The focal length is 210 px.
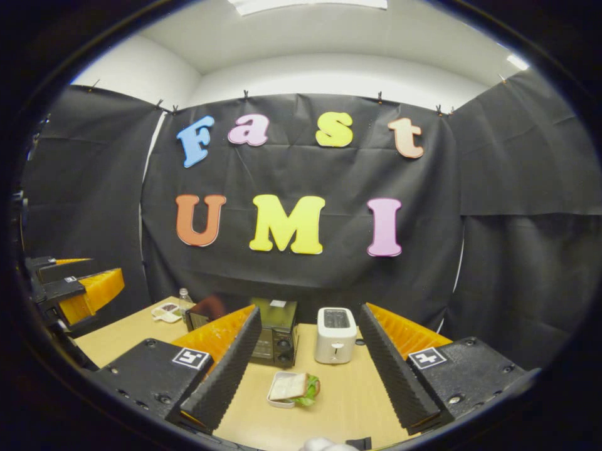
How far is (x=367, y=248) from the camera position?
0.903 meters

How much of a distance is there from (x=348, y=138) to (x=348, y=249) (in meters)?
0.665

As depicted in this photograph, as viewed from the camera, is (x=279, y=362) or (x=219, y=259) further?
(x=219, y=259)

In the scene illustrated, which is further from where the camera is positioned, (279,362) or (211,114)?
(211,114)

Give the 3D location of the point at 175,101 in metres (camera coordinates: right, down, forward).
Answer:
(-0.915, -1.029, 0.963)

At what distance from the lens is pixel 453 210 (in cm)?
83.3

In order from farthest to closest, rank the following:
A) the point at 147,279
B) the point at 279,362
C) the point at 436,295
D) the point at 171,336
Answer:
the point at 147,279 → the point at 436,295 → the point at 171,336 → the point at 279,362

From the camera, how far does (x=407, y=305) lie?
33.16 inches

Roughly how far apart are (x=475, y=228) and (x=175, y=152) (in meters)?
1.747

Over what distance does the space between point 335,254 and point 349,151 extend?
60.2cm

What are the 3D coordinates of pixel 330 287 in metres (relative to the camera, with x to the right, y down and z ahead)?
(0.139, 0.338, 0.908)

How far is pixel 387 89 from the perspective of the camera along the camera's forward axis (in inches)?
38.03

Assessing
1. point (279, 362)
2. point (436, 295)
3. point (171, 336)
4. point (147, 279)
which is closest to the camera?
point (279, 362)

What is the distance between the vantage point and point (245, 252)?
98.6cm

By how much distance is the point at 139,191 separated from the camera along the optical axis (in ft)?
2.866

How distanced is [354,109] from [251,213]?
906 millimetres

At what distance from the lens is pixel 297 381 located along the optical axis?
15.30 inches

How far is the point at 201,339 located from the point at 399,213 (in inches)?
38.48

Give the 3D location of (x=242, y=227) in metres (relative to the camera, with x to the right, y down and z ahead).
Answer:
(-0.300, 0.008, 0.997)

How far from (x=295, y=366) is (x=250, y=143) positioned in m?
1.189

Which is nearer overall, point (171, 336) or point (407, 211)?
point (171, 336)

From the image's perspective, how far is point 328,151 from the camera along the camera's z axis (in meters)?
0.969

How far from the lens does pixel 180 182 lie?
1.022 meters
